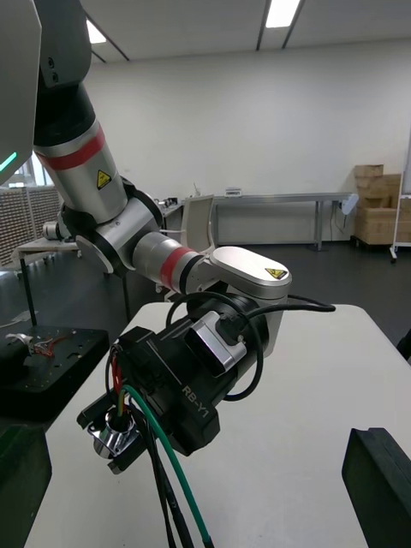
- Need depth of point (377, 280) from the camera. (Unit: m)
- 3.67 m
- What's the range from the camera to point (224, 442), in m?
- 0.57 m
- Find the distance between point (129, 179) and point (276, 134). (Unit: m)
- 2.21 m
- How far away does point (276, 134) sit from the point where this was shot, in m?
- 4.69 m
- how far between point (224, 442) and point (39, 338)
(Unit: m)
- 1.85 m
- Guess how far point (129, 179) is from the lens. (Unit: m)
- 5.03 m
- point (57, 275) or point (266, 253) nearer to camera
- point (57, 275)
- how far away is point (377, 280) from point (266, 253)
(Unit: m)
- 1.65 m
